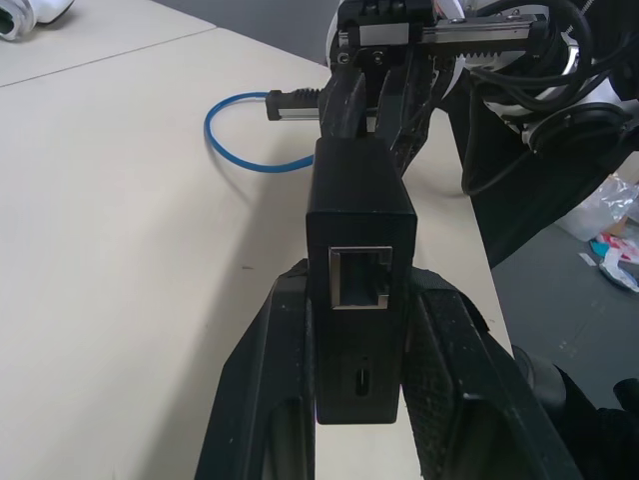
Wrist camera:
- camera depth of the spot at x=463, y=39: 6 inches
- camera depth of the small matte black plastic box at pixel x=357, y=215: 3 inches
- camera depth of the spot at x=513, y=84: 10 inches
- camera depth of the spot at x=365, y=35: 6 inches
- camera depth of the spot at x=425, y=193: 14 inches
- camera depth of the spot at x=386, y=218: 3 inches
